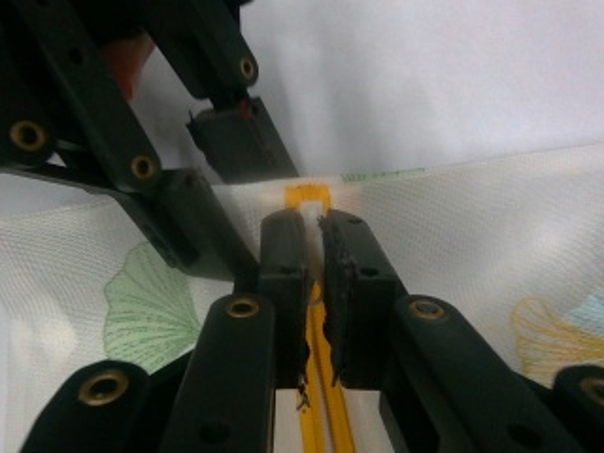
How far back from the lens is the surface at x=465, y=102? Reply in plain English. Its depth is about 173 mm.
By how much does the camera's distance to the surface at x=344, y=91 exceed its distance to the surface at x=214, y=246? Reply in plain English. The surface at x=344, y=91 is 77 mm farther back.
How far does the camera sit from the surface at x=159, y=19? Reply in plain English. Roughly 109 mm.
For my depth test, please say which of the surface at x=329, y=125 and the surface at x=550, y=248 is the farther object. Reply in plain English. The surface at x=329, y=125 lies farther out.
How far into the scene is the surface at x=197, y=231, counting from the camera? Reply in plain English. Somewhere near 98 mm.
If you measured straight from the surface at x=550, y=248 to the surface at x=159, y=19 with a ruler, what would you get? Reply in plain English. roughly 136 mm
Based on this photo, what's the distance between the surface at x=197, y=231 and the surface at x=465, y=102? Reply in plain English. Looks like 129 mm.
